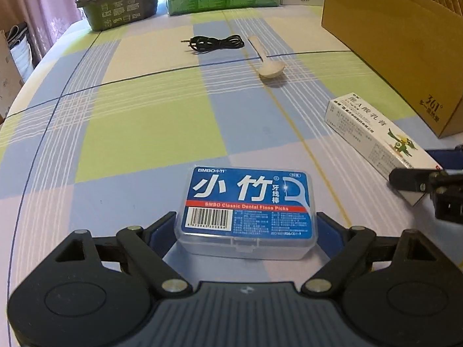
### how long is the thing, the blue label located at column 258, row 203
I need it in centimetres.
7.2 cm.

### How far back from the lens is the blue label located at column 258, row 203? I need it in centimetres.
13.8 cm.

